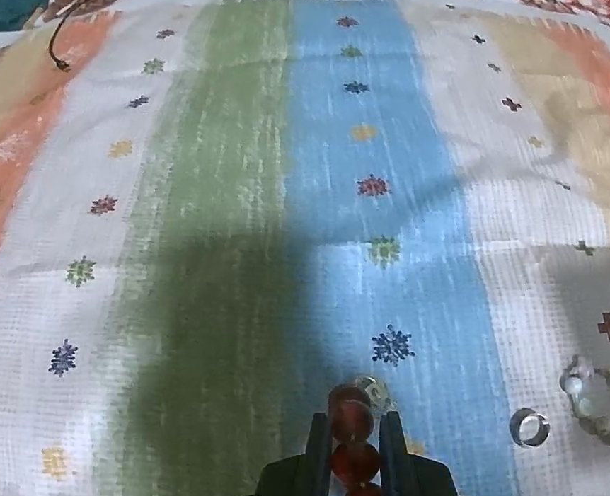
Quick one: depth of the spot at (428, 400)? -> 20.7 cm
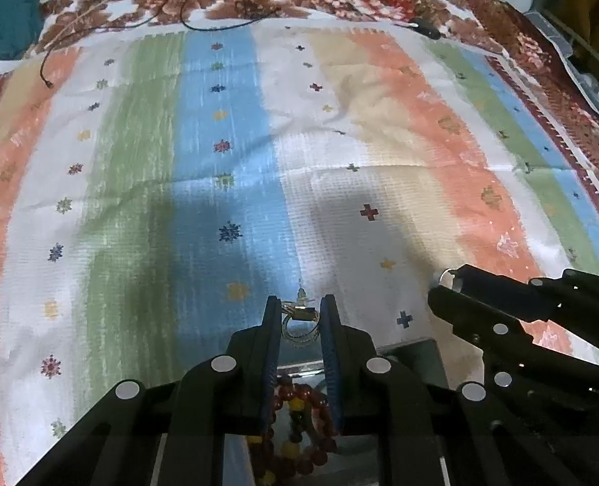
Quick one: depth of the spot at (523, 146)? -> 44.7 cm
